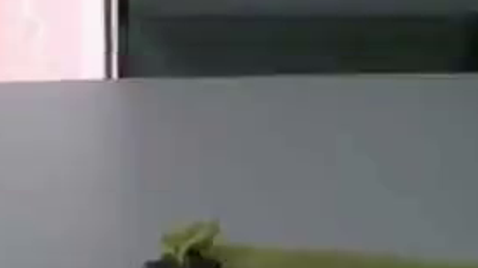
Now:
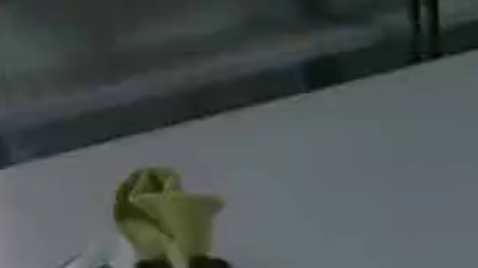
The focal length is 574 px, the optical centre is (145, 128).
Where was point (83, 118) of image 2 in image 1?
[217, 15]
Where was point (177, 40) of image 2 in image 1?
out of view
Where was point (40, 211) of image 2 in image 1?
[364, 167]
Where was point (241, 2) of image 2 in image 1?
out of view
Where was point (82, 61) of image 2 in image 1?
out of view
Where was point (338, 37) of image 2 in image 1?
out of view
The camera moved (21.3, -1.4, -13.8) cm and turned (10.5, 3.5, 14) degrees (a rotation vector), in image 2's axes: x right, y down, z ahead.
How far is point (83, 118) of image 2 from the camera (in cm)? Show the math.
In image 1: (217, 15)
Lens distortion: small
Corrected for the turn = (217, 15) rotated by (-10.5, -3.5, -14) degrees = (165, 111)
Parallax in x = 165 − 83 = 82 px
Pixels from centre = 165 − 145 = 20 px
Depth = (focal length × move right − pixels from centre × move ahead) / parallax = (574 × 21.3 − 20 × (-13.8)) / 82 = (12226.2 − (-276)) / 82 = 12502.2 / 82 = 152.5 cm
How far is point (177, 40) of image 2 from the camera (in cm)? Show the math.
In image 1: out of view, so can't triangulate
Depth ≈ 150.3 cm
